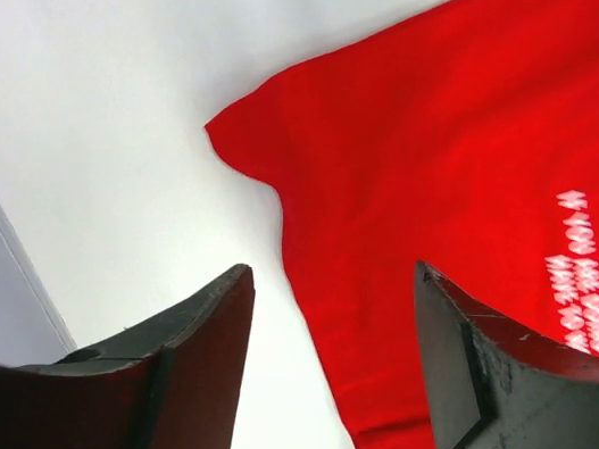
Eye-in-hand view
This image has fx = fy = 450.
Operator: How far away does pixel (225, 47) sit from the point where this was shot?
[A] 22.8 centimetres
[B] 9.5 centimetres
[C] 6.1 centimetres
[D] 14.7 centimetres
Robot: A
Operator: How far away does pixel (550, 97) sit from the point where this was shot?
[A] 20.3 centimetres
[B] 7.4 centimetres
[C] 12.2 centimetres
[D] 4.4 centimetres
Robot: A
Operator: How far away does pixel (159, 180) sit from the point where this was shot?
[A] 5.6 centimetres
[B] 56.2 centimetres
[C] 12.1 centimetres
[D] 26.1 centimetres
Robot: D
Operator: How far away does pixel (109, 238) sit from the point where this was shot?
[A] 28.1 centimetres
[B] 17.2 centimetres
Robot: A
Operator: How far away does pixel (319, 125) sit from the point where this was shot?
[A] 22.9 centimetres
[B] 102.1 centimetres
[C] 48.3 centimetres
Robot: A
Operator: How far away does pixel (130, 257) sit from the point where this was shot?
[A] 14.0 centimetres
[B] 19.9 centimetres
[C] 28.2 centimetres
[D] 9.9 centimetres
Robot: C
